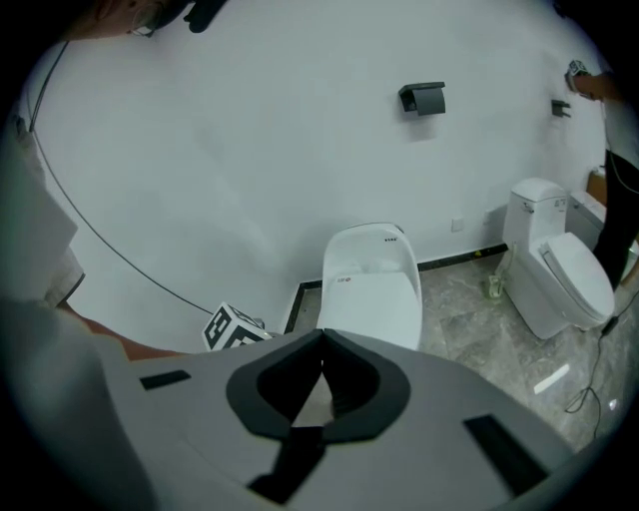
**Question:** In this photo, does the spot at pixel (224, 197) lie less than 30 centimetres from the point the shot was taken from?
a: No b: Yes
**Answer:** a

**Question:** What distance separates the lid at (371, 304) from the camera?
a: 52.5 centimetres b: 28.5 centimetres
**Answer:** a

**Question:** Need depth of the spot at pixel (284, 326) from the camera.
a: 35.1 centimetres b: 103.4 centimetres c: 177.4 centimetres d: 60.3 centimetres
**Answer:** b

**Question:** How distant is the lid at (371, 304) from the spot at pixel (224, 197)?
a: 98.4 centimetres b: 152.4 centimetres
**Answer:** a

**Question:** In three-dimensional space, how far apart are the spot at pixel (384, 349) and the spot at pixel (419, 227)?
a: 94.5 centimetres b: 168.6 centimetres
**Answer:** a

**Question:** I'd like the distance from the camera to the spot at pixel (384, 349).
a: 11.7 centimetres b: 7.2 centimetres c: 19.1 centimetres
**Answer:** b

